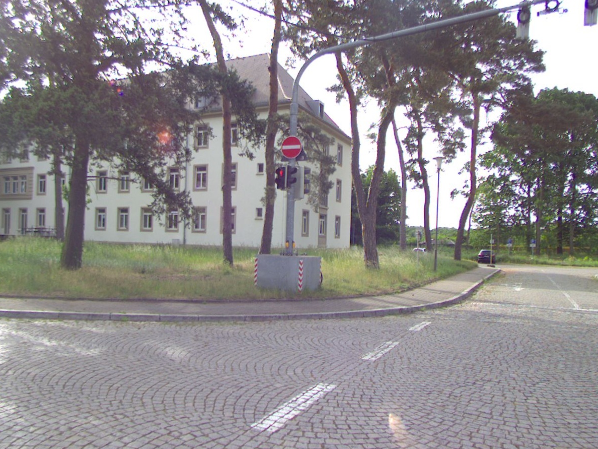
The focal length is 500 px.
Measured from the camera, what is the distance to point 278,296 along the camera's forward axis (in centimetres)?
1242

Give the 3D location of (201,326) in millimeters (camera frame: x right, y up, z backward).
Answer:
(-1705, -1716, -8545)

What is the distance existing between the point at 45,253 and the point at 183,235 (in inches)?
928

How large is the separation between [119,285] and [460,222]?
33.6m

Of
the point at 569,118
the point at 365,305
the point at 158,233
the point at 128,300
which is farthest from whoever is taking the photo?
the point at 158,233

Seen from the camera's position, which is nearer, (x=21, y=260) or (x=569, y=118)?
(x=21, y=260)

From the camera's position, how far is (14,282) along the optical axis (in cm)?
1142

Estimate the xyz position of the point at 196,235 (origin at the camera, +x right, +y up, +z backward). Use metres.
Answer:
(-8.95, -0.92, -42.65)

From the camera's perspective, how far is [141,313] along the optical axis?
944 centimetres

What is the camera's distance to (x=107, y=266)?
55.0ft

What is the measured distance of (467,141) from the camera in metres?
47.9

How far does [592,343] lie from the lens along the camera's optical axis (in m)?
8.21

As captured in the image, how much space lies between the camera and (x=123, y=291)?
11.3 m

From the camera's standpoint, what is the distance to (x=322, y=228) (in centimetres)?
4725

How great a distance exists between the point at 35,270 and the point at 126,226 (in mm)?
32907

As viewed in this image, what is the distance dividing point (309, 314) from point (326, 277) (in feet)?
20.5

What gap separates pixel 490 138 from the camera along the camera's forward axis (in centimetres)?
4138

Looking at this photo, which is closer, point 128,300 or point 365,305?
point 128,300

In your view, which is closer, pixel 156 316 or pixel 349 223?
pixel 156 316

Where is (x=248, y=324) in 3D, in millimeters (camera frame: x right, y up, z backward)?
(-953, -1786, -9195)

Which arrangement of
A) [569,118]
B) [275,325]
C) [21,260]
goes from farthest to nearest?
1. [569,118]
2. [21,260]
3. [275,325]

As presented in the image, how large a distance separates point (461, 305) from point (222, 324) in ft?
24.6

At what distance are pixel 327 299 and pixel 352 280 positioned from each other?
11.1 feet
